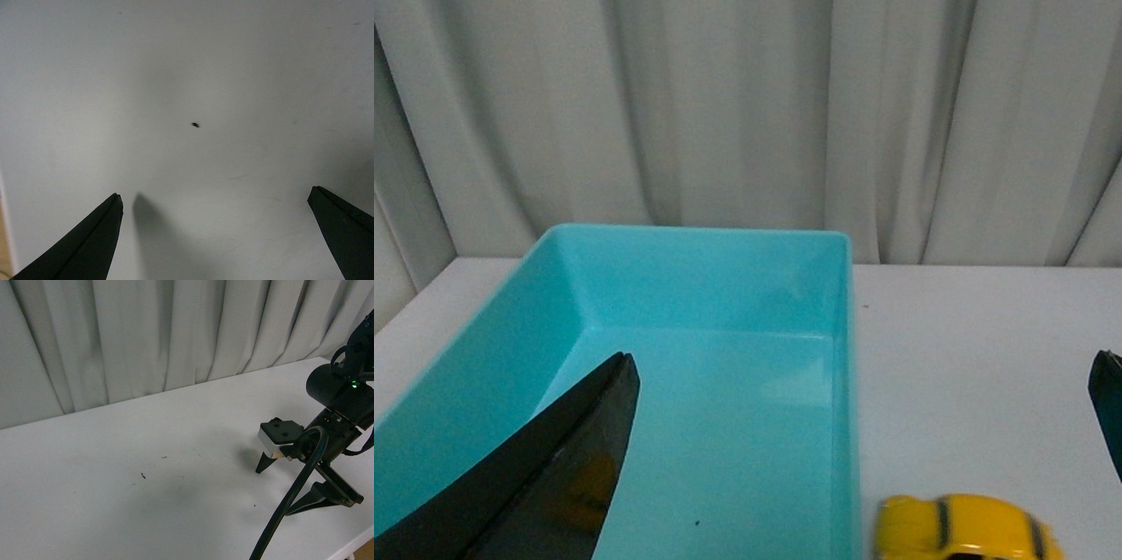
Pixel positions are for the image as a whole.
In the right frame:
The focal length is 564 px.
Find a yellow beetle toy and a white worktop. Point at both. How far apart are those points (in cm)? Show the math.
Yellow beetle toy: at (965, 533), depth ≈ 29.7 cm
White worktop: at (1017, 357), depth ≈ 48.1 cm
Gap across the image ≈ 11.1 cm
Depth gap = 48.1 − 29.7 = 18.4 cm
Distance = √(gap across the image² + depth gap²) = √(11.1² + 18.4²) = 21.5 cm
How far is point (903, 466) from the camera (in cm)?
38.7
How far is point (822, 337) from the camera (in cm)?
49.0
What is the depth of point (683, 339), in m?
0.49
